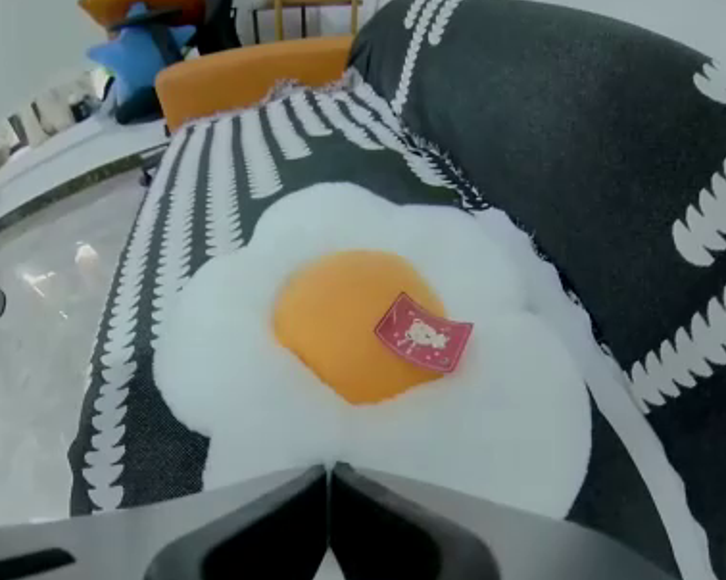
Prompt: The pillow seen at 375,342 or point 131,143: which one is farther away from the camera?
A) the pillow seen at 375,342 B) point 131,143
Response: B

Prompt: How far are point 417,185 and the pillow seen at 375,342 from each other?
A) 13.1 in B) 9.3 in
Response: A

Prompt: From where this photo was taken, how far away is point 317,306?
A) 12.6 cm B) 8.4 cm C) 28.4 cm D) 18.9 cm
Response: D

